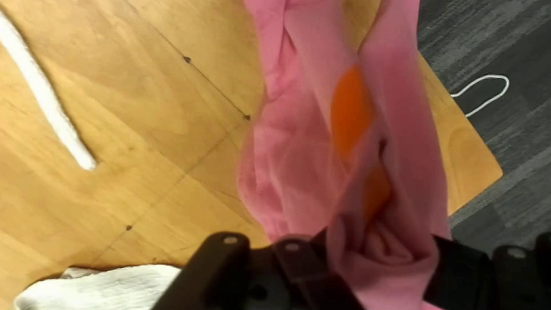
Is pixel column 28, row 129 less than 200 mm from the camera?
nope
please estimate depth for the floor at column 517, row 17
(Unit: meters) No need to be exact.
roughly 1.29 m
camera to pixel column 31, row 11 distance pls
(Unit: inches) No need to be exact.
roughly 12 in
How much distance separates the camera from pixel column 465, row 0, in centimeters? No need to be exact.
roughly 125 cm
